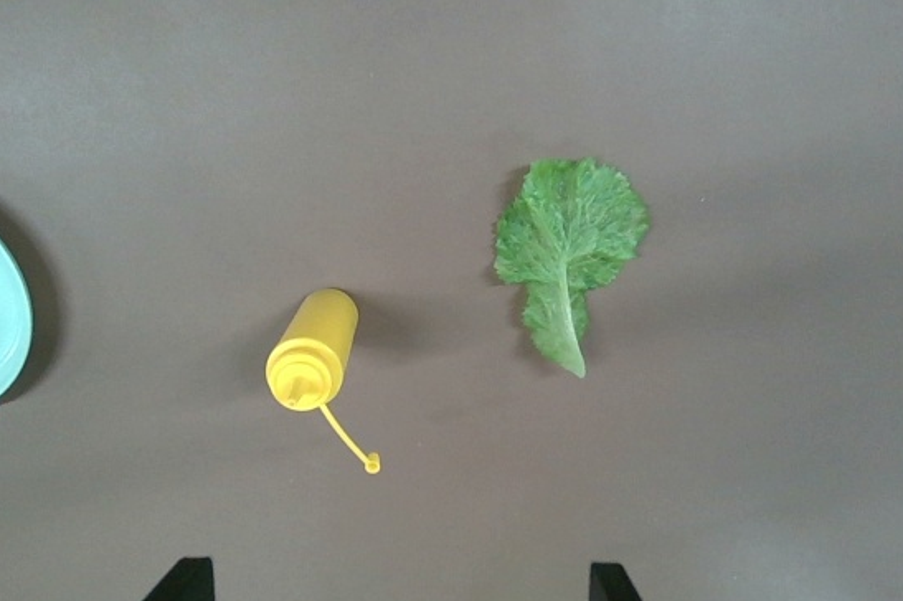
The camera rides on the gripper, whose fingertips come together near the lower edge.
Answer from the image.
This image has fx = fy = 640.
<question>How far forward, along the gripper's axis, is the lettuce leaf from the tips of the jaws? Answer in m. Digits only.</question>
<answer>0.346</answer>
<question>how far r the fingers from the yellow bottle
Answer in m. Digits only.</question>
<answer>0.240</answer>
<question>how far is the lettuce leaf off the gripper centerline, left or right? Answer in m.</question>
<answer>right by 0.111</answer>
